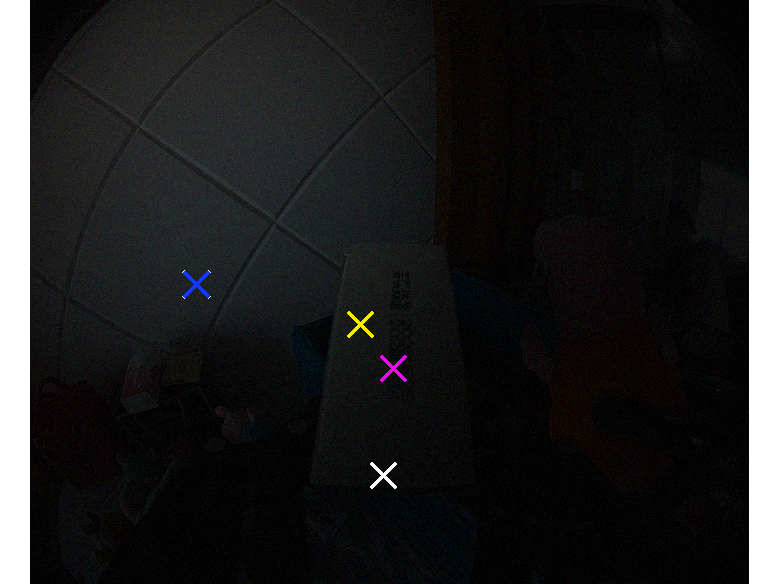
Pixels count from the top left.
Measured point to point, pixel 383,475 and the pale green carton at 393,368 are 3 cm apart.
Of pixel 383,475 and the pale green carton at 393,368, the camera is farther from the pale green carton at 393,368.
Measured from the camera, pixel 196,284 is 53 cm away.
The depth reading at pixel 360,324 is 10 cm.
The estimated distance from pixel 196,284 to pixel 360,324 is 61 cm.
